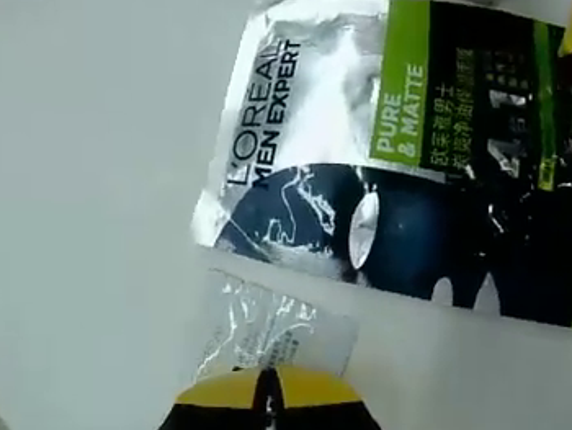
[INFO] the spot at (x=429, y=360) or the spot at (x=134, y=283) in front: the spot at (x=429, y=360)
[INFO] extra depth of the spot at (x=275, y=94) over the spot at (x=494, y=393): 41 mm
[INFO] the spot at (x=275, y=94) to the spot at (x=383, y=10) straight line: 61 mm
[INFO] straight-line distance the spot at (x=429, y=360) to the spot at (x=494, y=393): 30 mm
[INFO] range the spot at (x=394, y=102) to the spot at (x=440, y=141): 22 mm
